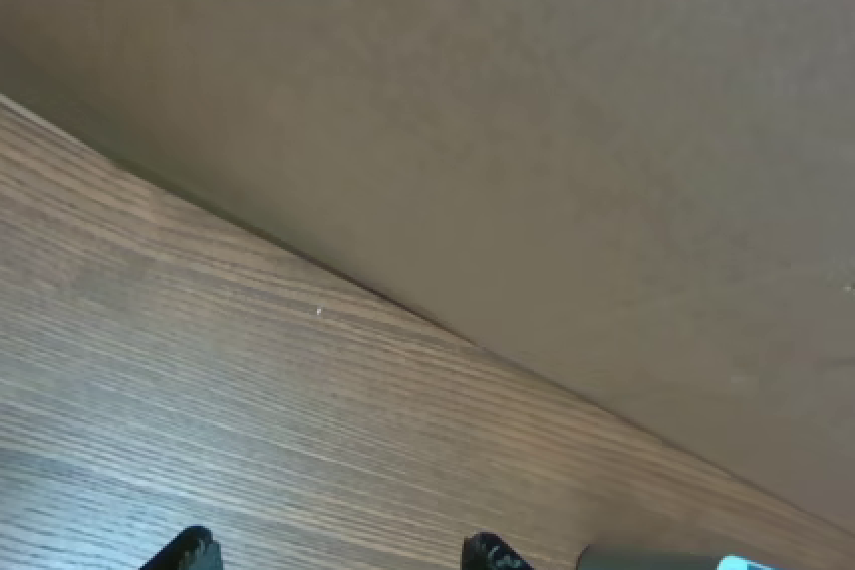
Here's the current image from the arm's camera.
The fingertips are 0.257 m off the tabletop.
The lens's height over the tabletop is 0.342 m.
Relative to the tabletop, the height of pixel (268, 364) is 0.000 m.
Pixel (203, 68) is 0.096 m above the tabletop.
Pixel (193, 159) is 0.029 m above the tabletop.
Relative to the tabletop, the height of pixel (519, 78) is 0.198 m.
